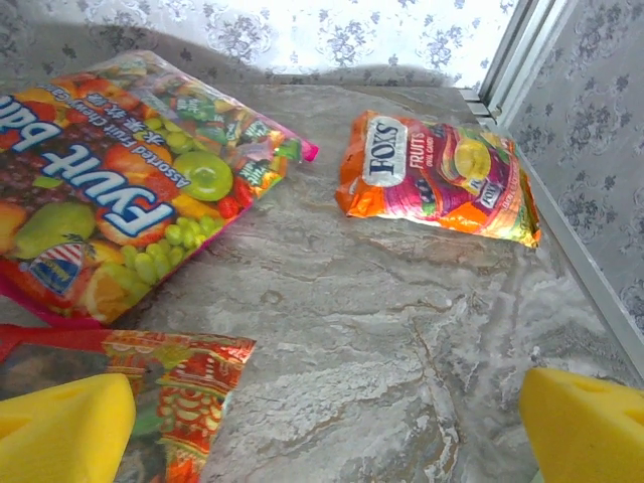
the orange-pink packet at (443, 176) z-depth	31.3cm
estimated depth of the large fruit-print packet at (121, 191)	24.9cm
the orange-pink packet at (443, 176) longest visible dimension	15.9cm
